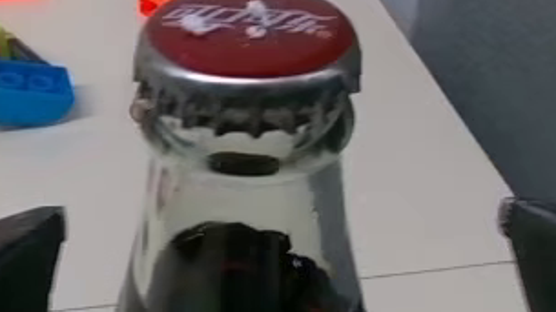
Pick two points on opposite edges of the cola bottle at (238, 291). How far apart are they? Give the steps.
Actual size ≈ 3.8 cm
Edges: (121, 291), (360, 291)
Size in pixels = 360 − 121 = 239 px
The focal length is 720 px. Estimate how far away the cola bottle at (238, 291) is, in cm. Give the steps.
Depth = focal length × actual size / size in pixels = 720 × 3.8 / 239 = 11.4 cm
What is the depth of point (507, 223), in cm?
10.1
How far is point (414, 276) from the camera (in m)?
0.291
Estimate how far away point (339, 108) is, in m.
0.091
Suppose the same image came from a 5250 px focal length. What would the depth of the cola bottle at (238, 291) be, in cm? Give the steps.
Depth = focal length × actual size / size in pixels = 5250 × 3.8 / 239 = 83.5 cm
